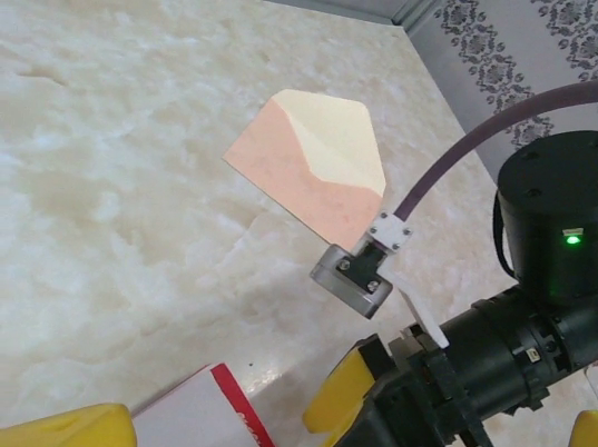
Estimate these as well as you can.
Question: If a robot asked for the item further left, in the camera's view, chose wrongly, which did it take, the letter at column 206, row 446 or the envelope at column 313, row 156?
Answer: The envelope

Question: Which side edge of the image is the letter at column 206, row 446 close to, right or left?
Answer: Left

